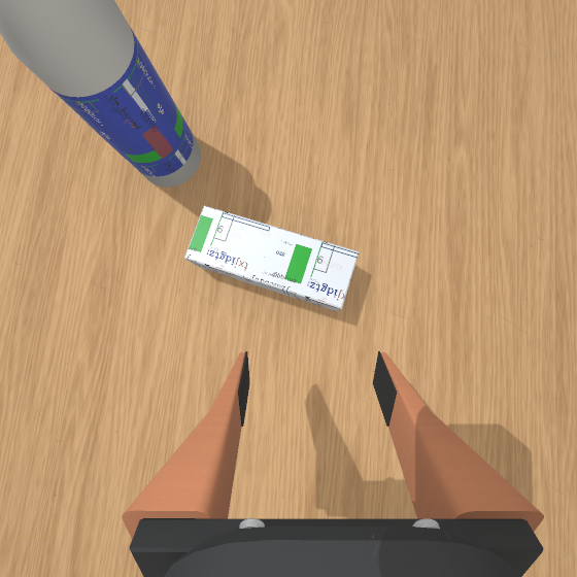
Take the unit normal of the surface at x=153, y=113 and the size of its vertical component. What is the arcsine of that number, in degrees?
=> 0
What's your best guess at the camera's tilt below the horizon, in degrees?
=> 82
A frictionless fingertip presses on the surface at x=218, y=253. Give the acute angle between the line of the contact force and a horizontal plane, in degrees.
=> 90
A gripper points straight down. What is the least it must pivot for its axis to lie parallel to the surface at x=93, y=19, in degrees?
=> 19
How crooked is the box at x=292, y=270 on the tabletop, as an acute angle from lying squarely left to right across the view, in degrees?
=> 18
